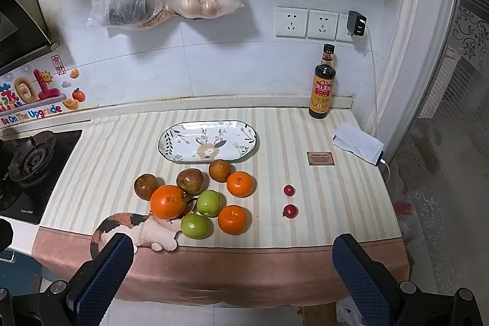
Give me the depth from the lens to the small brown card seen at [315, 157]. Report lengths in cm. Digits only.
64.6
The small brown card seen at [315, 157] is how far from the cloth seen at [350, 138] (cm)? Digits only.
13.2
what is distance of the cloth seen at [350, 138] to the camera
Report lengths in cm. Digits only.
65.4
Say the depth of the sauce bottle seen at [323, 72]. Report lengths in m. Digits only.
0.626
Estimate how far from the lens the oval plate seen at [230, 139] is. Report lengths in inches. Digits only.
27.4
